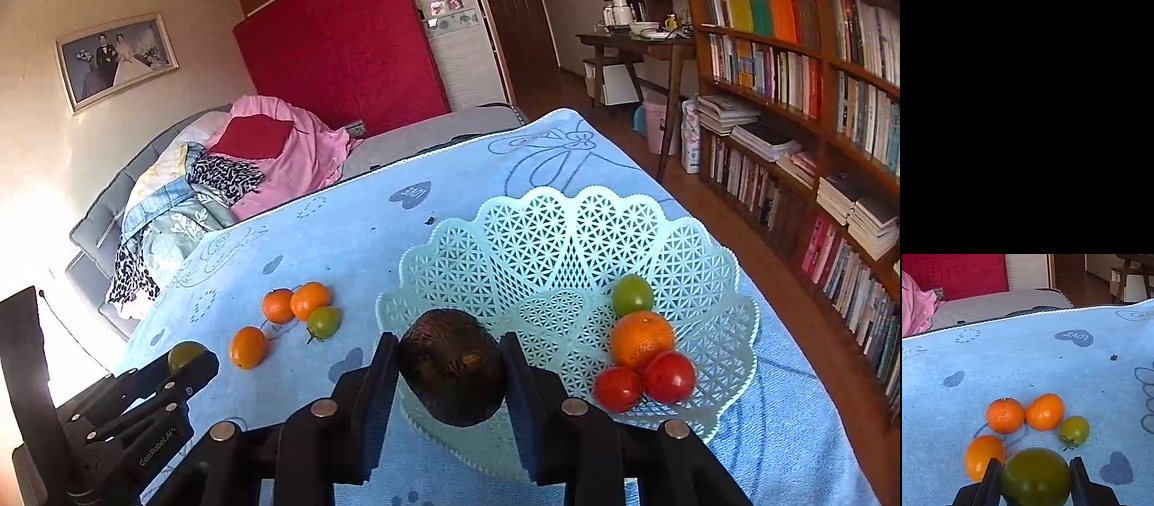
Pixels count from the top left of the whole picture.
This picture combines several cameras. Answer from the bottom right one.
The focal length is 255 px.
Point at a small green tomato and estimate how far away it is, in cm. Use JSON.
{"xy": [1074, 431], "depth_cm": 22.8}
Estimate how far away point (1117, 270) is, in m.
2.61
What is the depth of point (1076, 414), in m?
0.27
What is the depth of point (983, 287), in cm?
277.3
